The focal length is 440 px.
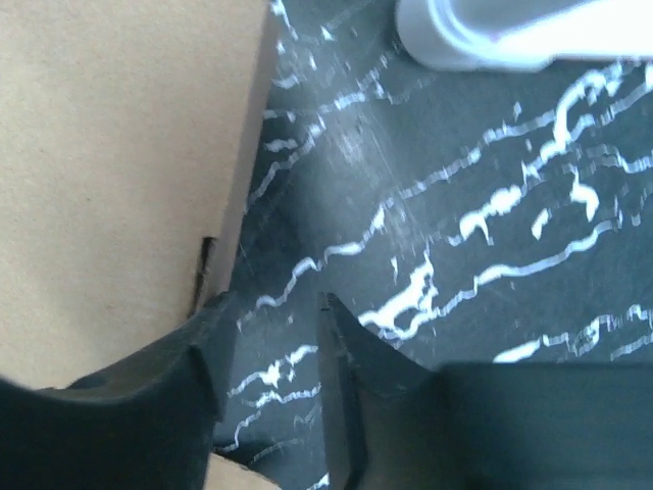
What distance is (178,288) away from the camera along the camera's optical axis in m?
0.182

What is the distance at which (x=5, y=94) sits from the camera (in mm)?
154

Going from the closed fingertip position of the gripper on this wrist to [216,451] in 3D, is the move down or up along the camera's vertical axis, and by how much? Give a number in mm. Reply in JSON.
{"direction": "down", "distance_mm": 80}

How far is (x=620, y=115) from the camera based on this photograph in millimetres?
181

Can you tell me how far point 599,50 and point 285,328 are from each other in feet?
0.505

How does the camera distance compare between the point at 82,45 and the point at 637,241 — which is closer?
the point at 82,45

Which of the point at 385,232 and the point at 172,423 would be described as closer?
the point at 172,423

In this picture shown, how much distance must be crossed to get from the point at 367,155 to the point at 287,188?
34 mm

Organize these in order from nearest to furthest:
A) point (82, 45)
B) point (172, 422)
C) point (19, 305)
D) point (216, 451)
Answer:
point (172, 422), point (82, 45), point (19, 305), point (216, 451)

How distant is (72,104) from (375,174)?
118 millimetres

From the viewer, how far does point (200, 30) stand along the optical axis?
156 millimetres

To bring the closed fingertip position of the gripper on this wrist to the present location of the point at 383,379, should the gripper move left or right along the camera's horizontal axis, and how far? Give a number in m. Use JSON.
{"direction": "right", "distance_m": 0.027}

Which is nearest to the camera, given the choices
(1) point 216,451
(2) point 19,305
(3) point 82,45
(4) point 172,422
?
(4) point 172,422

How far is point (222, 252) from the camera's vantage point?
0.589 ft

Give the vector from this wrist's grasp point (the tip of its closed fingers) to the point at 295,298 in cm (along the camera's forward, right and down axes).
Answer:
(4.1, 0.4, 0.4)

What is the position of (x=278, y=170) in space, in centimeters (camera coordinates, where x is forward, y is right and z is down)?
(17.3, -1.9, -2.9)

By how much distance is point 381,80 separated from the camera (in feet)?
0.549

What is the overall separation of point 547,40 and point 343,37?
6.7cm

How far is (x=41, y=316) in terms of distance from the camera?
18.0 centimetres

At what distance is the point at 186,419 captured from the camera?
86 millimetres

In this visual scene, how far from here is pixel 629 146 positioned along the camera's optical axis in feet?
0.606

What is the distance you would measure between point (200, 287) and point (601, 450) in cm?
16.9

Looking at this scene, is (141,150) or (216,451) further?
(216,451)

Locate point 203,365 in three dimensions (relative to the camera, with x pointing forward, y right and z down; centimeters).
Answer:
(10.3, -2.9, 2.9)

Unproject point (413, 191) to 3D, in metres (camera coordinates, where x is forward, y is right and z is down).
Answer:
(0.181, 0.035, -0.021)

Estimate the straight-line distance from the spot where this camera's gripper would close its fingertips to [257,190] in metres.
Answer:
0.049

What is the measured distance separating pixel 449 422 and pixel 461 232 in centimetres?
15.4
